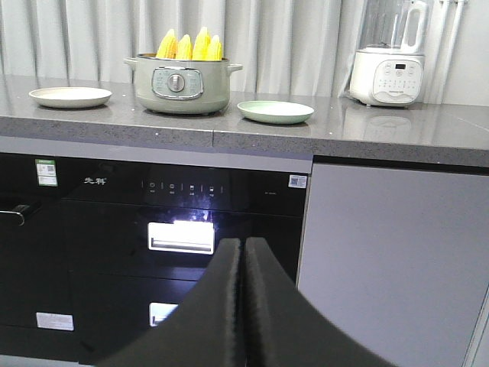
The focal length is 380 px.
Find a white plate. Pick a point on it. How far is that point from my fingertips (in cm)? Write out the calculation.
Where the fingertips would meet: pixel (244, 266), depth: about 12.0 cm
White plate: pixel (269, 107), depth: about 105.5 cm
Ahead = object depth - fingertip depth = 105.5 - 12.0 = 93.5 cm
Right of the fingertips: about 7.0 cm
Down from the fingertips: about -21.1 cm
Straight-line distance = sqrt(ahead^2 + right^2 + down^2) = sqrt(93.5^2 + 7.0^2 + (-21.1)^2) = 96.1 cm
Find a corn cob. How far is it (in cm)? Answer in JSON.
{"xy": [215, 50], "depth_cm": 101.1}
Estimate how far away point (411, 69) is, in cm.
117.1
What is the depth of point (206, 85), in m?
0.914
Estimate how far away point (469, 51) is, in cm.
133.0
